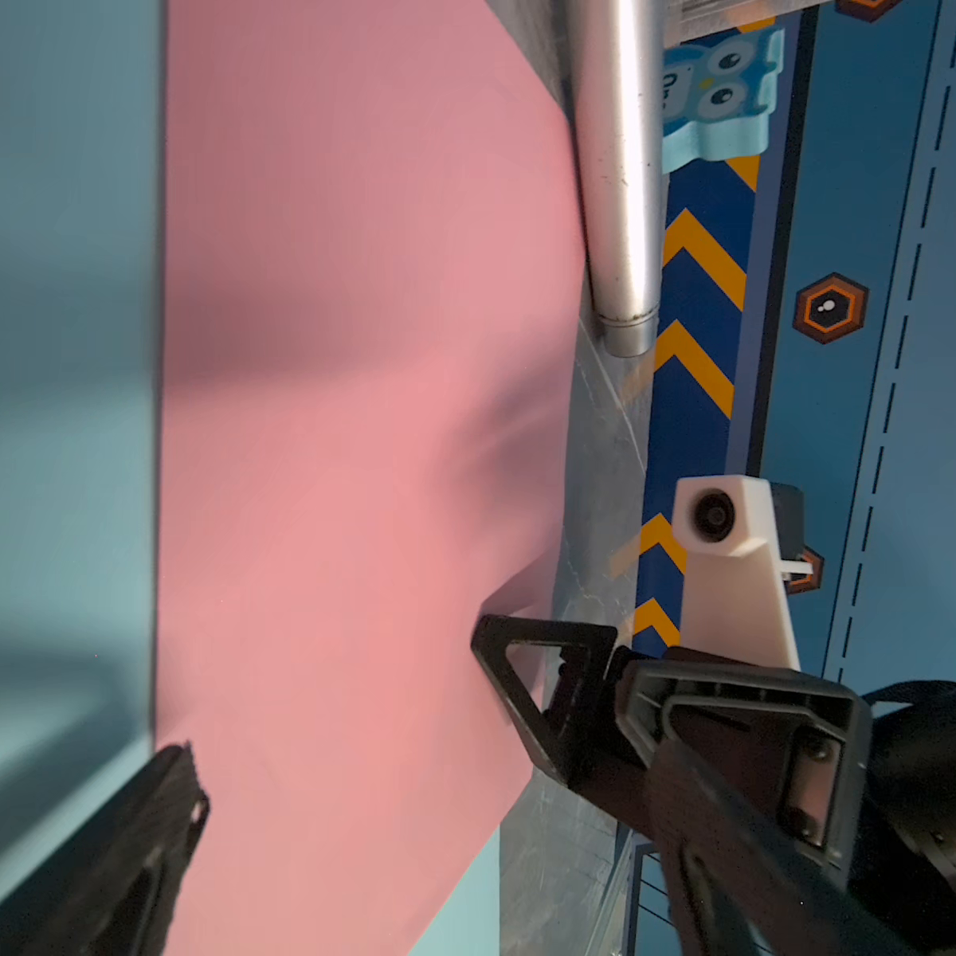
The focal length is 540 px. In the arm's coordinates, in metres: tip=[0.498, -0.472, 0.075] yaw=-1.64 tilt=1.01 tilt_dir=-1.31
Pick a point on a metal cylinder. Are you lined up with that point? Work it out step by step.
Metal cylinder: pixel (632, 157)
Going straight down, the gripper lands at: (248, 683)
Error right in the image ≈ 0.171 m
Error up in the image ≈ 0.141 m
Image right, in the arm's axes = (cos(yaw), sin(yaw)) = (cos(-1.64), sin(-1.64)) = (-0.069, -0.998)
Image up, in the arm's axes = (-sin(yaw), cos(yaw)) = (0.998, -0.069)
Move = error right × image right + error up × image up = 0.171 × (-0.069, -0.998) + 0.141 × (0.998, -0.069) = (0.129, -0.180) m
Goal = tip + move = (0.498, -0.472) + (0.129, -0.180) = (0.627, -0.652) m
Distance to move = √(0.129² + (-0.180)²) = 0.221 m
Lined up (within 0.02 m)? 0.221 ≥ 0.02, so no
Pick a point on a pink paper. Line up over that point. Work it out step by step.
Pink paper: pixel (377, 227)
Going straight down, the gripper lands at: (248, 683)
Error right in the image ≈ 0.043 m
Error up in the image ≈ 0.097 m
Image right, in the arm's axes = (cos(yaw), sin(yaw)) = (cos(-1.64), sin(-1.64)) = (-0.069, -0.998)
Image up, in the arm's axes = (-sin(yaw), cos(yaw)) = (0.998, -0.069)
Move = error right × image right + error up × image up = 0.043 × (-0.069, -0.998) + 0.097 × (0.998, -0.069) = (0.094, -0.050) m
Goal = tip + move = (0.498, -0.472) + (0.094, -0.050) = (0.592, -0.522) m
Distance to move = √(0.094² + (-0.050)²) = 0.106 m
Lined up to begin with (within 0.02 m)? 0.106 ≥ 0.02, so no
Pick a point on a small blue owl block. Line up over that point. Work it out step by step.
Small blue owl block: pixel (717, 81)
Going straight down, the gripper lands at: (248, 683)
Error right in the image ≈ 0.210 m
Error up in the image ≈ 0.175 m
Image right, in the arm's axes = (cos(yaw), sin(yaw)) = (cos(-1.64), sin(-1.64)) = (-0.069, -0.998)
Image up, in the arm's axes = (-sin(yaw), cos(yaw)) = (0.998, -0.069)
Move = error right × image right + error up × image up = 0.210 × (-0.069, -0.998) + 0.175 × (0.998, -0.069) = (0.160, -0.222) m
Goal = tip + move = (0.498, -0.472) + (0.160, -0.222) = (0.658, -0.694) m
Distance to move = √(0.160² + (-0.222)²) = 0.274 m
Lined up to begin with (within 0.02 m)? 0.274 ≥ 0.02, so no
